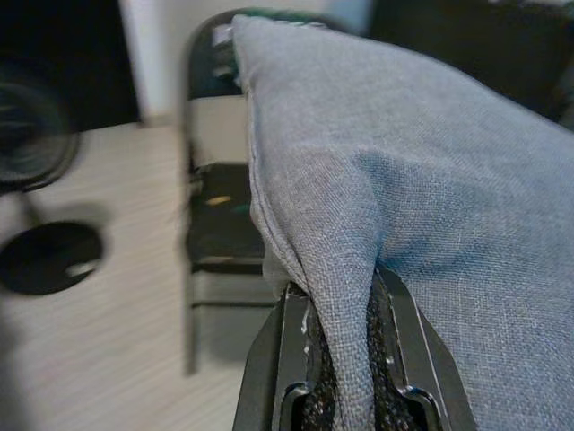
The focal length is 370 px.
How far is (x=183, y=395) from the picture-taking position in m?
0.875

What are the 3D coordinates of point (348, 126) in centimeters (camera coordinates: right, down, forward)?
(2.4, -3.7, 14.9)

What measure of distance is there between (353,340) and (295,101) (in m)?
0.131

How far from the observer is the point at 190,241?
81.4 centimetres

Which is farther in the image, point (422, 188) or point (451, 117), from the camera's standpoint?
point (451, 117)

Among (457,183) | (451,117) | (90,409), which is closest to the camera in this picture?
(457,183)

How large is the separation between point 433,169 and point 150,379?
3.119 feet

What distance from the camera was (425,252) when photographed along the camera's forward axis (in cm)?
11.6

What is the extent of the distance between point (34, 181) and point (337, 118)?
101.9 cm

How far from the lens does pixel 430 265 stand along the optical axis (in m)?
0.116

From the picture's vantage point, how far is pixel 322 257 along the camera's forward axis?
0.289ft

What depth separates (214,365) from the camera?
927 mm

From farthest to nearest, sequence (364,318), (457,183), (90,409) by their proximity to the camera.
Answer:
(90,409) > (457,183) > (364,318)

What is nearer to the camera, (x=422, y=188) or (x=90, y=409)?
(x=422, y=188)

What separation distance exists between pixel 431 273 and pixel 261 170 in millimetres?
72

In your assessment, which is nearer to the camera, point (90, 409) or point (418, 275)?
point (418, 275)

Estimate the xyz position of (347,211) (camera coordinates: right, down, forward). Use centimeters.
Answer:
(1.5, -0.1, 9.8)

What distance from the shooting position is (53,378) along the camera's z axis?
88.3cm

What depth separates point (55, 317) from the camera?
3.271ft

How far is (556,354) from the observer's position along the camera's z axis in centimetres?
9.7

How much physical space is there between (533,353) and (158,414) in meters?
0.925

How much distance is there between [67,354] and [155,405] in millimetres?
268

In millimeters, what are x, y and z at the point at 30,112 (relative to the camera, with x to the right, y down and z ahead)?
(-619, -250, 887)
